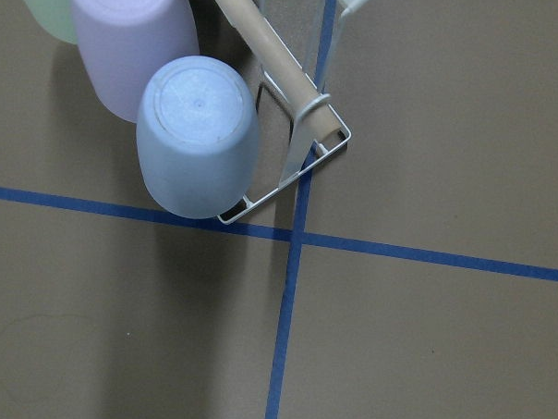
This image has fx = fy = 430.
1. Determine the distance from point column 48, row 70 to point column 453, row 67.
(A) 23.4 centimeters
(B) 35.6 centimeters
B
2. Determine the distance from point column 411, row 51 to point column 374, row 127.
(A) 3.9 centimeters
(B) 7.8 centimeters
B
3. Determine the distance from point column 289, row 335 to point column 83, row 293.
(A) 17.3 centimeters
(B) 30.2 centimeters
A
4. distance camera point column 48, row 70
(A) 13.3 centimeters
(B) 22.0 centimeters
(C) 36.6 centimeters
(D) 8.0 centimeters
C
